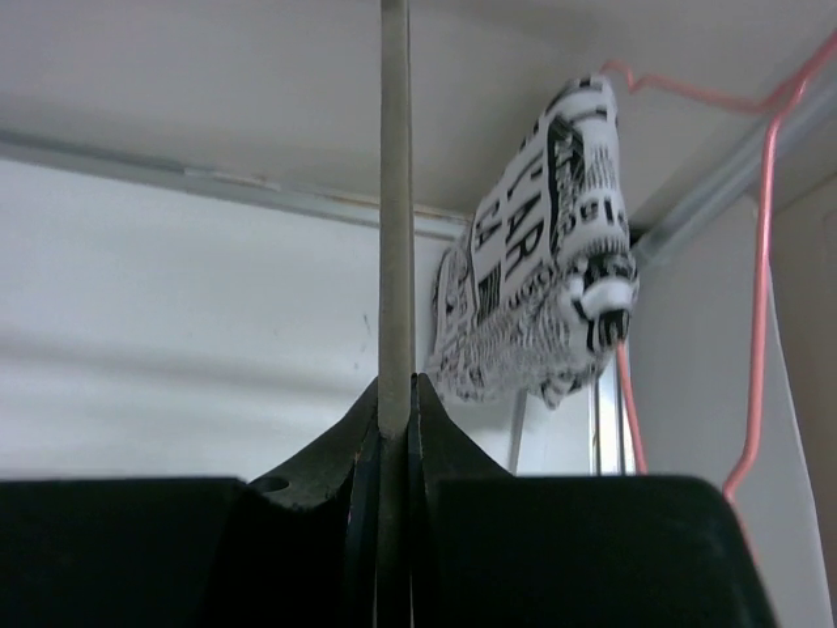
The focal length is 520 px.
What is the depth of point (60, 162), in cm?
56.7
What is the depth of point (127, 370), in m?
0.503
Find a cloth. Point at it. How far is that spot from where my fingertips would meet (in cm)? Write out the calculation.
Where the fingertips would meet: pixel (402, 384), depth: about 14.9 cm
Cloth: pixel (536, 287), depth: about 34.4 cm
Ahead = object depth - fingertip depth = 34.4 - 14.9 = 19.5 cm
Right of the fingertips: about 8.2 cm
Down from the fingertips: about -4.0 cm
Straight-line distance = sqrt(ahead^2 + right^2 + down^2) = sqrt(19.5^2 + 8.2^2 + (-4.0)^2) = 21.5 cm
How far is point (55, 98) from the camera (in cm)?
51.6
